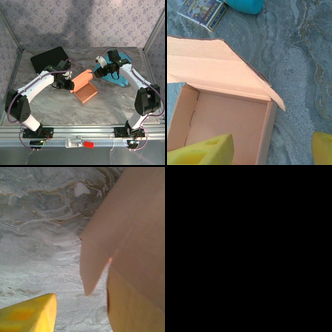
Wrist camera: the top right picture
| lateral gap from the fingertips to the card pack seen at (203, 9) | 0.132 metres to the left |
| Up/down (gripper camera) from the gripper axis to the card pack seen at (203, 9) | up |
